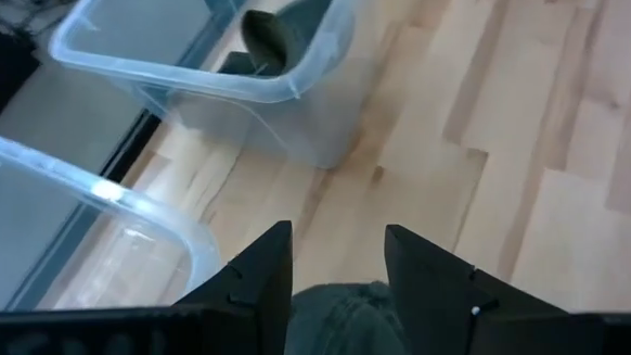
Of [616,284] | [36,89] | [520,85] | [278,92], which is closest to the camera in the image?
[278,92]

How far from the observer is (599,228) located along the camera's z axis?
0.858ft

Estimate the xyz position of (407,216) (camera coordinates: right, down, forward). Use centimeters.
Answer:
(7.9, 3.4, 30.4)

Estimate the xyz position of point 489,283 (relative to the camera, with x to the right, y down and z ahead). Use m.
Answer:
(0.034, 0.021, 0.069)

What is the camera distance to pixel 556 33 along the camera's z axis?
0.34m

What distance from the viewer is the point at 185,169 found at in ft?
1.28

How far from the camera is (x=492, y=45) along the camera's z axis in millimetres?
354

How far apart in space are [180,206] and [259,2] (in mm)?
300

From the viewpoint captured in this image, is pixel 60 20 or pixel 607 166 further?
pixel 60 20

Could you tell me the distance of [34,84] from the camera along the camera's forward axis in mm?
2175

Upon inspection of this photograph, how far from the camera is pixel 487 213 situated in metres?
0.29

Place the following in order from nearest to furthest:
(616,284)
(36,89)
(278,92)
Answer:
(278,92)
(616,284)
(36,89)

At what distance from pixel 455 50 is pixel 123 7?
1.126 feet

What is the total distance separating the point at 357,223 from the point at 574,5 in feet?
1.01

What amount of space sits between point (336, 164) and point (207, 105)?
13.1 centimetres

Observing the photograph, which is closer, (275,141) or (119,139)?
(275,141)

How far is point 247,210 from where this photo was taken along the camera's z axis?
0.35 metres

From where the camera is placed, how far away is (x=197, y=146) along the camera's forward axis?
0.40 meters

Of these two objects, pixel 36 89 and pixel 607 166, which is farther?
pixel 36 89

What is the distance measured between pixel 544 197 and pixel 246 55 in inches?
12.13

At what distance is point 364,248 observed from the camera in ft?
0.99

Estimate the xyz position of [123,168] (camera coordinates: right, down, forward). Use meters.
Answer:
(-0.227, -0.010, 0.408)

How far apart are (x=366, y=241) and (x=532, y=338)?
0.850 feet
